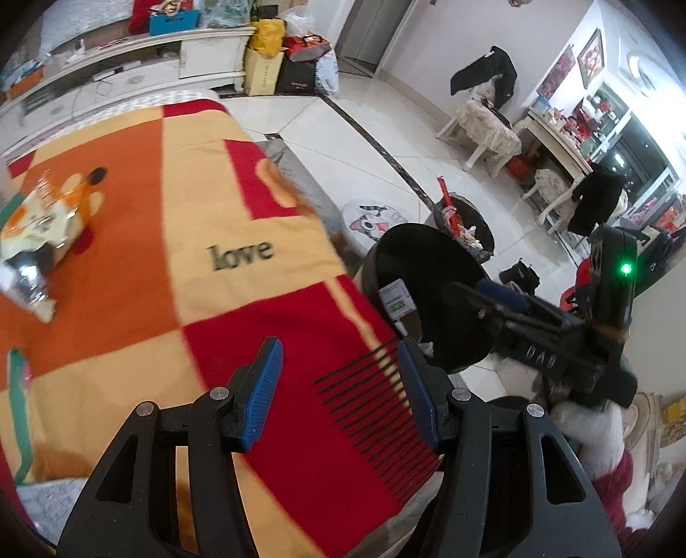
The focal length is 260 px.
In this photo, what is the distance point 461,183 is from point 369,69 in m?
2.442

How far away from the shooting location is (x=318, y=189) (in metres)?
1.041

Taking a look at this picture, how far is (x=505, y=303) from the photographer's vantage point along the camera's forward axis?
0.223 metres

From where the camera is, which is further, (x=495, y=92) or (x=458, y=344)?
(x=495, y=92)

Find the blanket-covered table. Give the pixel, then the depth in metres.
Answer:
(129,279), 0.165 metres

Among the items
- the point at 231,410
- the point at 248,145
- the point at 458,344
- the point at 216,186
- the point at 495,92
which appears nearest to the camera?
the point at 231,410

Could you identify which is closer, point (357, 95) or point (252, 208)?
point (252, 208)

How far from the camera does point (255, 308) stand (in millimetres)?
196

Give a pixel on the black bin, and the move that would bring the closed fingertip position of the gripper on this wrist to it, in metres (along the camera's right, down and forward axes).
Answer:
[429,266], offset (0.142, -0.057, 0.269)

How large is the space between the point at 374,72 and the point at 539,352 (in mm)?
3792

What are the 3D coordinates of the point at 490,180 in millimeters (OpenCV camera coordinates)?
(1292, -854, 1883)

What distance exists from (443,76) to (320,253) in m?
2.936

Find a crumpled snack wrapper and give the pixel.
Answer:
(39,223)

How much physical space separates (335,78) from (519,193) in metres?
2.026

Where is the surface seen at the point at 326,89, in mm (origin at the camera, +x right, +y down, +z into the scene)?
(-100, -1408, 1577)

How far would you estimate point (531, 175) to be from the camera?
7.279ft

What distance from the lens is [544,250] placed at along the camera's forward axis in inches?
66.49

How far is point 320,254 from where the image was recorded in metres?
0.247

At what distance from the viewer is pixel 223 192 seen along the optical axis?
241 mm

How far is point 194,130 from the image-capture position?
27.7 centimetres
